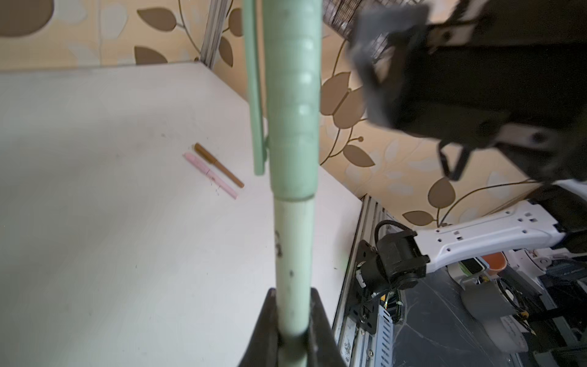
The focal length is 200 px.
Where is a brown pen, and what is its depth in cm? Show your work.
Location: (198, 148)
Endpoints: (194, 144), (242, 187)
Size in the image = sqrt((242 - 194)^2 + (187 - 144)^2) = 64 px
True size ≈ 13.7 cm
Depth = focal length * true size / size in the image = 200 * 13.7 / 64 = 42.8 cm
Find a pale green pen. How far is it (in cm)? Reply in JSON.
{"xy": [292, 18], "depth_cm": 4.1}
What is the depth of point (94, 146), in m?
0.351
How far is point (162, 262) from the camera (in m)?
0.299
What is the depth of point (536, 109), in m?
0.101
